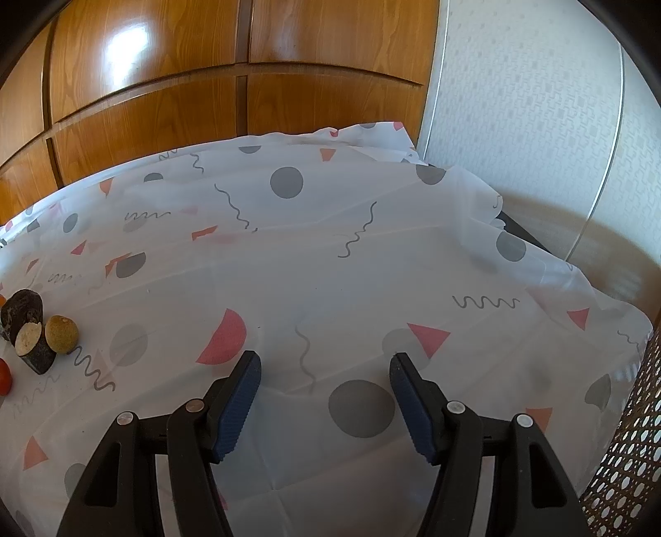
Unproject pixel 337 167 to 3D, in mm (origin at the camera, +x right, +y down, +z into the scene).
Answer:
(12, -110, 214)

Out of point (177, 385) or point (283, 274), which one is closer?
point (177, 385)

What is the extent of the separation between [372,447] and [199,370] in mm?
92

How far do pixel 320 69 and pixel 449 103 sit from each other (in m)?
0.273

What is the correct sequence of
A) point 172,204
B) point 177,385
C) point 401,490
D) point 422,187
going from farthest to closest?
point 172,204 > point 422,187 > point 177,385 > point 401,490

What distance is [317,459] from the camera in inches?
3.51

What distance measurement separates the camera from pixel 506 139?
0.992 ft

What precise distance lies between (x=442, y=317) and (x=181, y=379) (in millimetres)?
159

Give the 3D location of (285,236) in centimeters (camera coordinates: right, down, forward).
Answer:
(-3.1, -4.2, 19.9)

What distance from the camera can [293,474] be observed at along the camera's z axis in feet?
0.274

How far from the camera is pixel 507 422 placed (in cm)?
6.5

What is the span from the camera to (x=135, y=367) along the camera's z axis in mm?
108

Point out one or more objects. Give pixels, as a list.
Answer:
- brownish fruit (62, 334)

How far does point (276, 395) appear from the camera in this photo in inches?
4.34

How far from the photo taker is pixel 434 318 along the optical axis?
0.500 feet

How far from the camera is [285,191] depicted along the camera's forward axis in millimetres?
221

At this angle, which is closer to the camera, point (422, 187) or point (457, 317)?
point (457, 317)

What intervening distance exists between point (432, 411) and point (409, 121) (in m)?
0.582
